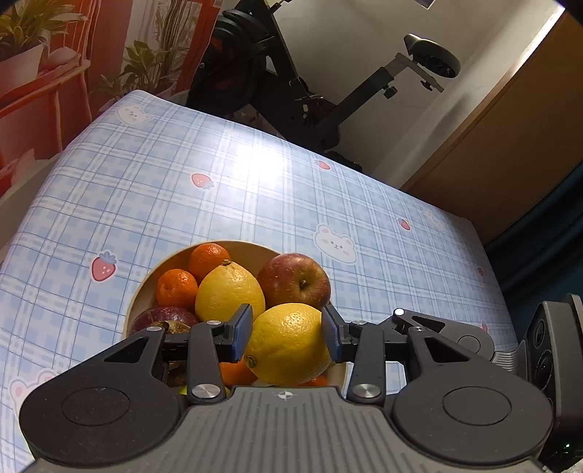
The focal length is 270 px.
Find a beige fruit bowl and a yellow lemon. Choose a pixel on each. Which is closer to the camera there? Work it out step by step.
Beige fruit bowl: pixel (251, 257), depth ~ 26.5 cm
Yellow lemon: pixel (229, 286), depth ~ 19.3 cm
Compare the depths: 19.3 < 26.5
Closer: yellow lemon
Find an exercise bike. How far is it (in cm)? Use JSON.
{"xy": [233, 76], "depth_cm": 93.1}
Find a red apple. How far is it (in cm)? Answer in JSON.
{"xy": [292, 276], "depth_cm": 22.4}
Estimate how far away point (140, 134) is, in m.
0.314
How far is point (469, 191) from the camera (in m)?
0.618
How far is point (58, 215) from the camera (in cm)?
20.7
